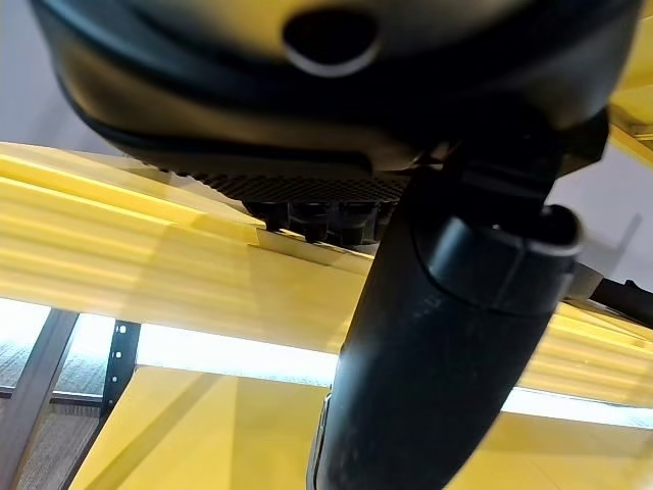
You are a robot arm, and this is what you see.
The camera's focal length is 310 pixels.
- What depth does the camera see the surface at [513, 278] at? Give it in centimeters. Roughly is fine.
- 6 centimeters
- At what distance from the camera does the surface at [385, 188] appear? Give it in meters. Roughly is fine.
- 0.08 meters
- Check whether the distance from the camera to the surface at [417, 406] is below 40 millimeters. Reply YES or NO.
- NO
